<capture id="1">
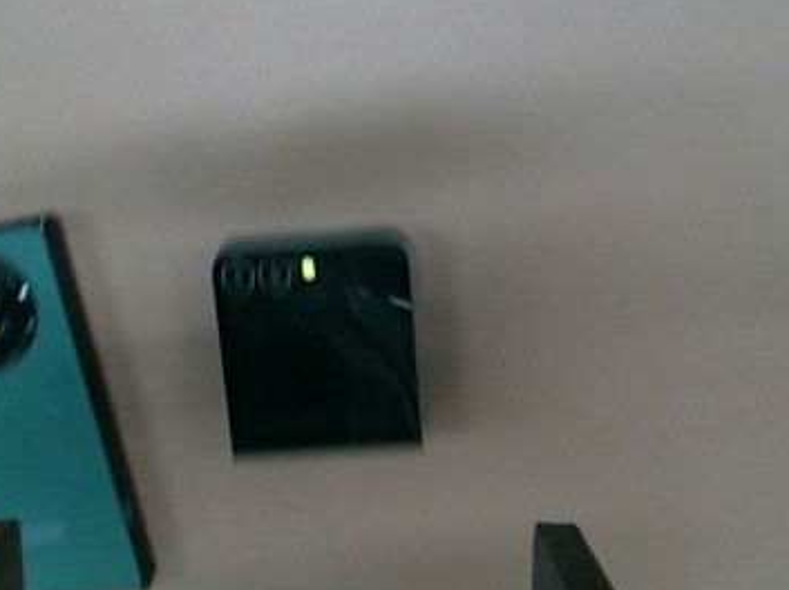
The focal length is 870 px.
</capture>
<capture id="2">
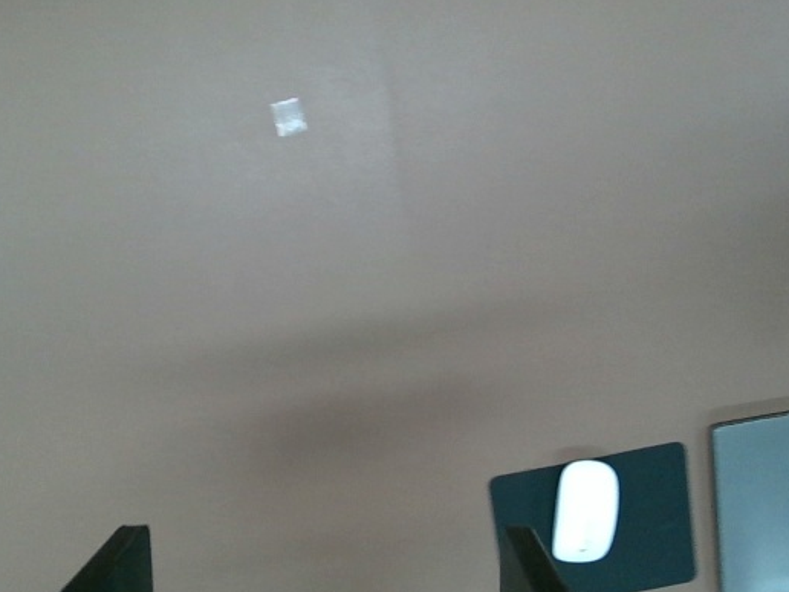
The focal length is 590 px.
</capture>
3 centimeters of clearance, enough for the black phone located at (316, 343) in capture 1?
no
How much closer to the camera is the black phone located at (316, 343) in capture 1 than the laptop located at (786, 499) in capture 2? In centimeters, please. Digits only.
30.2
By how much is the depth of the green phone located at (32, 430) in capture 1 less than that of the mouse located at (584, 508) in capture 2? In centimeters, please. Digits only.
26.4
